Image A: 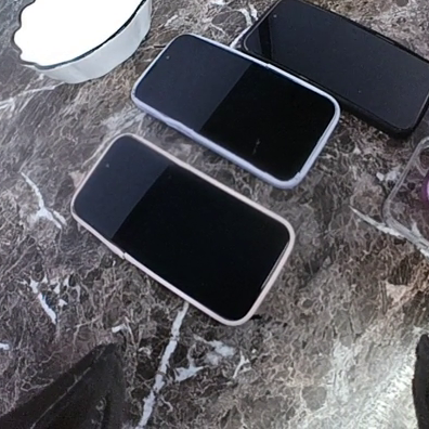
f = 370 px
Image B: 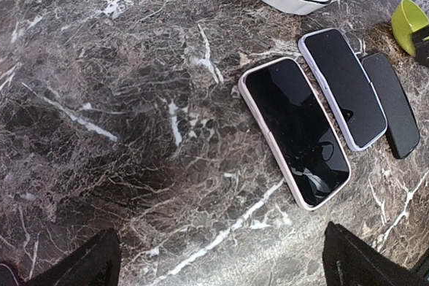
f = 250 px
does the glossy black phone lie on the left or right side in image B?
Right
